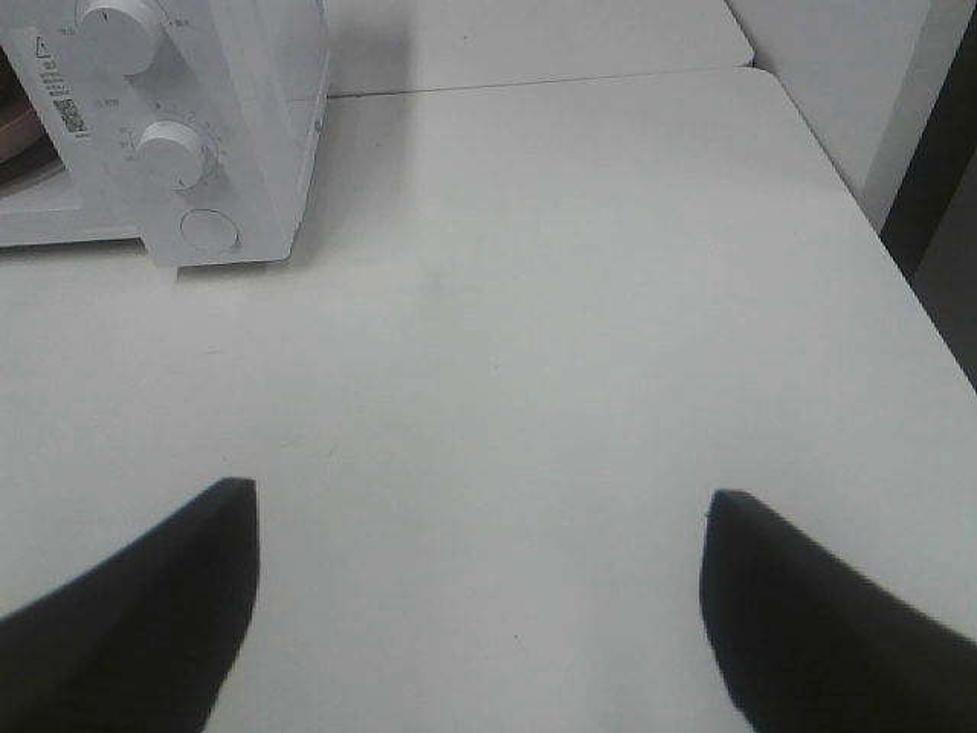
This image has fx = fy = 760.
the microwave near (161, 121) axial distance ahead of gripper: 369 mm.
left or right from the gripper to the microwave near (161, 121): Left.
